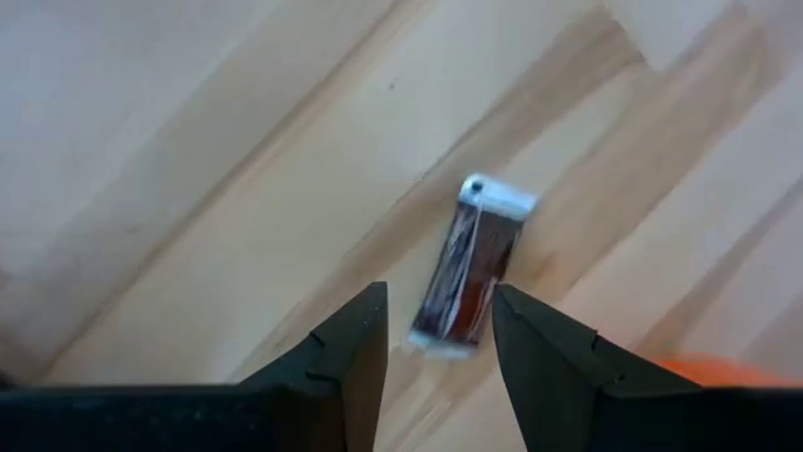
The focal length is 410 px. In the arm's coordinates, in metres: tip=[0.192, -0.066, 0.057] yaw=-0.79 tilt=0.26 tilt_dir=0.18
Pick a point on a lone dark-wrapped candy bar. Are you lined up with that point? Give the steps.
Lone dark-wrapped candy bar: pixel (471, 276)
Where the gripper would land: (406, 254)
Error right in the image: about 0.025 m
Error up in the image: about -0.008 m
Image right, in the arm's axes = (cos(yaw), sin(yaw)) = (cos(-0.79), sin(-0.79)) = (0.704, -0.710)
Image up, in the arm's axes = (-sin(yaw), cos(yaw)) = (0.710, 0.704)
Move = error right * image right + error up * image up = 0.025 * (0.704, -0.710) + (-0.008) * (0.710, 0.704) = (0.012, -0.023) m
New position = tip + move = (0.192, -0.066) + (0.012, -0.023) = (0.204, -0.089) m
Length of the move = sqrt(0.012^2 + (-0.023)^2) = 0.026 m
Lined up (within 0.02 m)? 0.026 >= 0.02, so no
